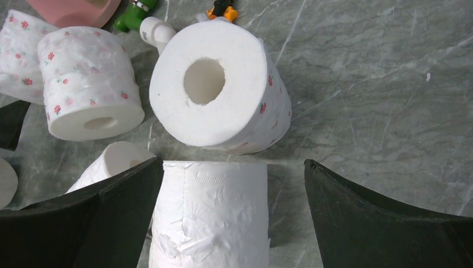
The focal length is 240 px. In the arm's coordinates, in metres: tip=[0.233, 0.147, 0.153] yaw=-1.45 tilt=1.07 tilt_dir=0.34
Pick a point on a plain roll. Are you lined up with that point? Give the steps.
Plain roll: pixel (209, 228)
Where the gripper would land, going straight down: (283, 167)
Offset right in the image: about -0.038 m
Offset up in the image: about -0.050 m
Image right, in the arm's axes = (cos(yaw), sin(yaw)) = (cos(-1.45), sin(-1.45)) = (0.121, -0.993)
Image up, in the arm's axes = (-sin(yaw), cos(yaw)) = (0.993, 0.121)
Move = offset right * image right + offset up * image up = -0.038 * (0.121, -0.993) + (-0.050) * (0.993, 0.121) = (-0.054, 0.032) m
New position = tip + move = (0.233, 0.147) + (-0.054, 0.032) = (0.179, 0.179) m
Length of the move = sqrt((-0.054)^2 + 0.032^2) = 0.063 m
Lined up (within 0.02 m)? 0.063 >= 0.02, so no
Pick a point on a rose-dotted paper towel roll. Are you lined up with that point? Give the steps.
Rose-dotted paper towel roll: pixel (94, 111)
Where the gripper would land, going straight down: (283, 167)
Offset right in the image: about -0.203 m
Offset up in the image: about 0.065 m
Image right, in the arm's axes = (cos(yaw), sin(yaw)) = (cos(-1.45), sin(-1.45)) = (0.121, -0.993)
Image up, in the arm's axes = (-sin(yaw), cos(yaw)) = (0.993, 0.121)
Move = offset right * image right + offset up * image up = -0.203 * (0.121, -0.993) + 0.065 * (0.993, 0.121) = (0.040, 0.209) m
New position = tip + move = (0.233, 0.147) + (0.040, 0.209) = (0.273, 0.356) m
Length of the move = sqrt(0.040^2 + 0.209^2) = 0.213 m
Lined up (within 0.02 m)? 0.213 >= 0.02, so no
